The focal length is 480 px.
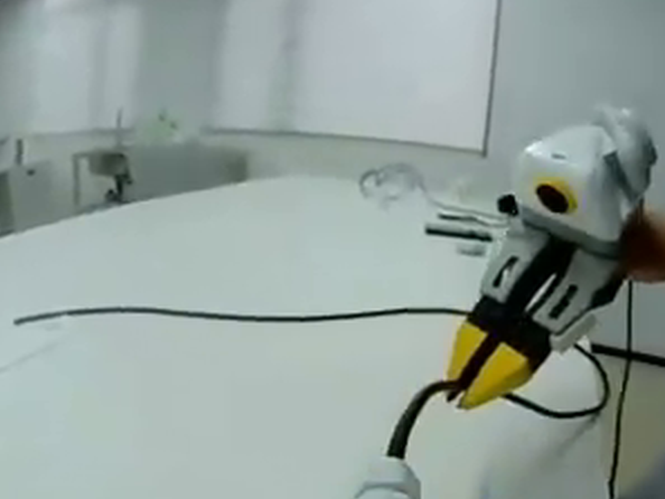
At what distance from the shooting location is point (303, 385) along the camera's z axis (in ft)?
1.45

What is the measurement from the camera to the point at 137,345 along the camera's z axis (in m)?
0.50

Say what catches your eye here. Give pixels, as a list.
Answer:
- cable (413, 415)

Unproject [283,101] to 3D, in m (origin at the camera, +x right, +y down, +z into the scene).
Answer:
(-0.301, -0.880, 2.724)

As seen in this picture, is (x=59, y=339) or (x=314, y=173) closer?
(x=59, y=339)

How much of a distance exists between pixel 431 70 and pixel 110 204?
222.6 centimetres

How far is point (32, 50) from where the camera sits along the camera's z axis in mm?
3638

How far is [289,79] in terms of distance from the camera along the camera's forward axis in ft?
8.78

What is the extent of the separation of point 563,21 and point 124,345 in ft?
7.82

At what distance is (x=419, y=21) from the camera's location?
2312 millimetres

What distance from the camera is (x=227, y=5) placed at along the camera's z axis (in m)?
2.75

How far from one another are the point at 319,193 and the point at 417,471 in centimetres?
136.9

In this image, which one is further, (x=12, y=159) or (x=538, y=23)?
(x=12, y=159)

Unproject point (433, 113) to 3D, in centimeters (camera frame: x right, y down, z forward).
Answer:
(51.3, -72.7, 239.0)

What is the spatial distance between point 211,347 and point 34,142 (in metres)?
3.96

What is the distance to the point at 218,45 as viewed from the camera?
2825 millimetres

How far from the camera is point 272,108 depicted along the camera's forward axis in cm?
276.4

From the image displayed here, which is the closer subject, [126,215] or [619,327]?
[126,215]
